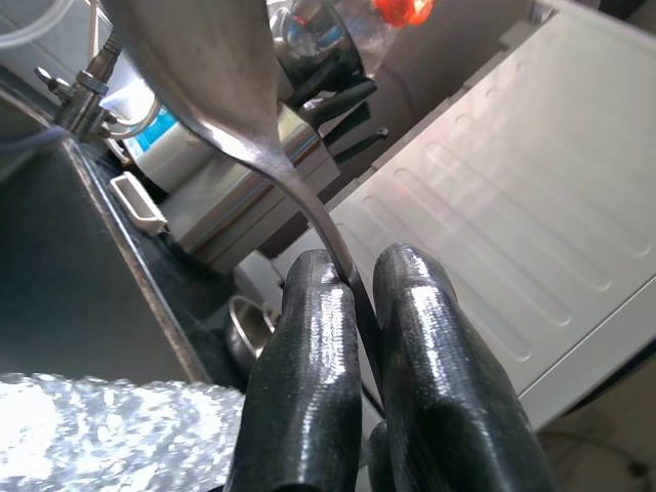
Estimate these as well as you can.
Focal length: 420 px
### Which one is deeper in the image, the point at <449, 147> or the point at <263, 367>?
the point at <449, 147>

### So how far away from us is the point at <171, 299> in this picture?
38.8 centimeters

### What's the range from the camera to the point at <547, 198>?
65.9 centimeters

